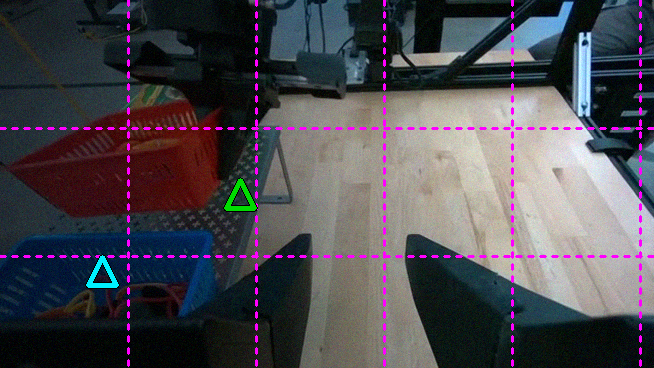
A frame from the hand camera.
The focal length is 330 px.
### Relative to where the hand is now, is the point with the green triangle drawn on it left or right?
left

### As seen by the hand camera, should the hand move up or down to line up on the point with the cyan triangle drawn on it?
down

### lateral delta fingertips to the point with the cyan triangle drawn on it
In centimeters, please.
left by 19.0 centimetres

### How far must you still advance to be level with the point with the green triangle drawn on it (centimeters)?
22.0 centimetres

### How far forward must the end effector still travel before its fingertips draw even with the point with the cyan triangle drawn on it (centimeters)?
12.4 centimetres

